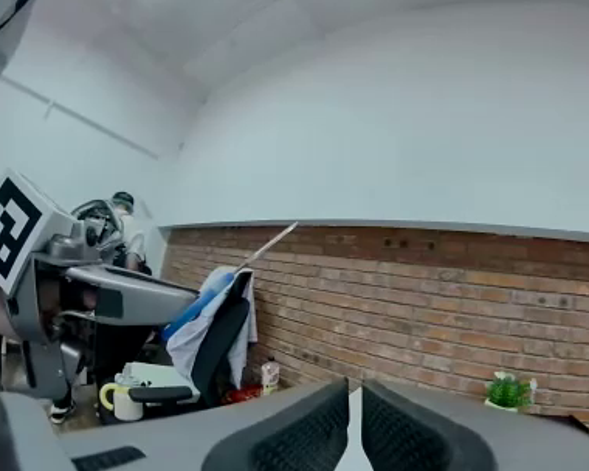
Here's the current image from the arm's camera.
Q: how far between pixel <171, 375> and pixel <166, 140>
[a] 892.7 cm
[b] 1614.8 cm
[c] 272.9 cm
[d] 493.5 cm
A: c
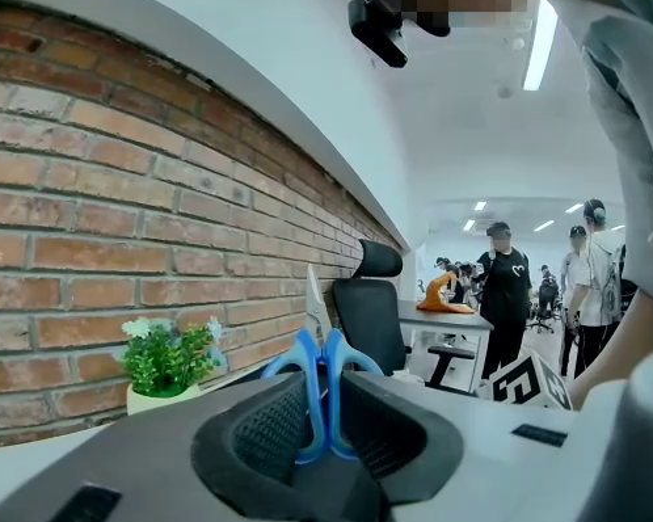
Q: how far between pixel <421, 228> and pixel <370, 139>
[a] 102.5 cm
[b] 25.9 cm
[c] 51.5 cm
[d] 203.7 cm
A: d
